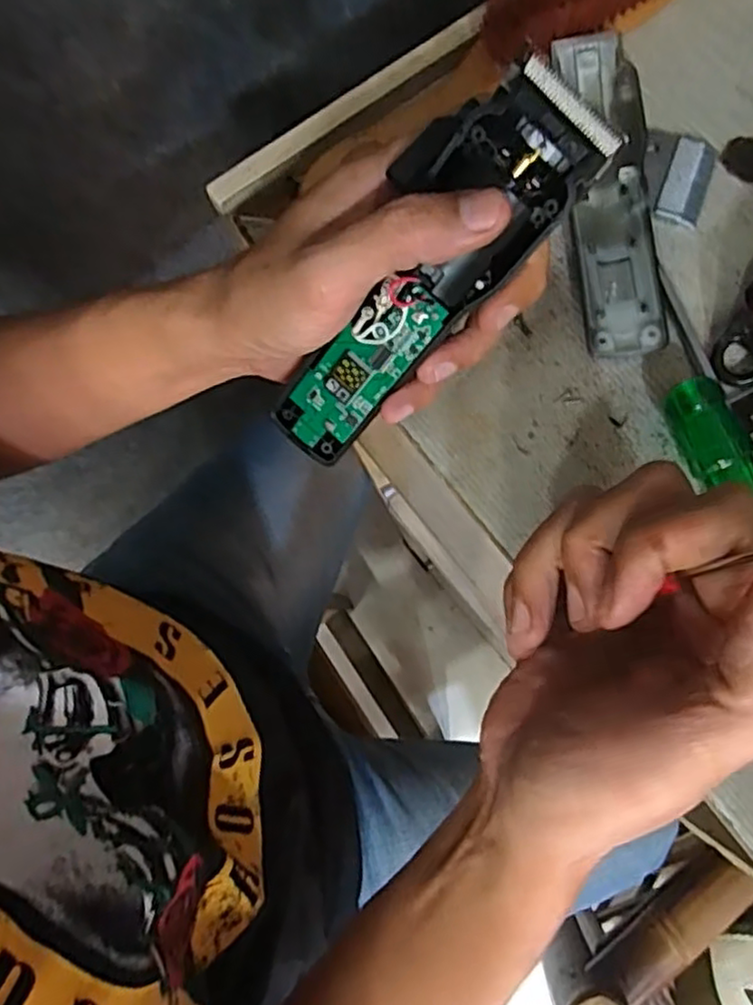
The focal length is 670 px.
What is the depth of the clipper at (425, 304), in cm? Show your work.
Edge pixels: (580, 94), (275, 418)
Physical size: about 16.7 cm
Apparent size = sqrt((580 - 275)^2 + (418 - 94)^2) = 445 px
Distance from the camera = focal length * physical size / apparent size = 670 * 16.7 / 445 = 25.1 cm
